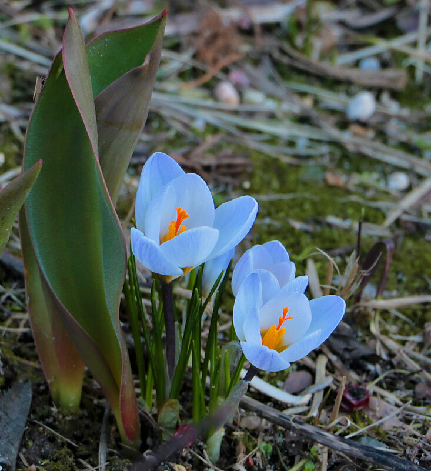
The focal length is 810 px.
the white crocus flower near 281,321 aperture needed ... 1.5 inches
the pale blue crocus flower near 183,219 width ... 1.6 inches
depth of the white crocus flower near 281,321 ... 11.4 inches
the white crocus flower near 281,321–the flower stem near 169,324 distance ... 1.9 inches
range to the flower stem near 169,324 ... 12.4 inches
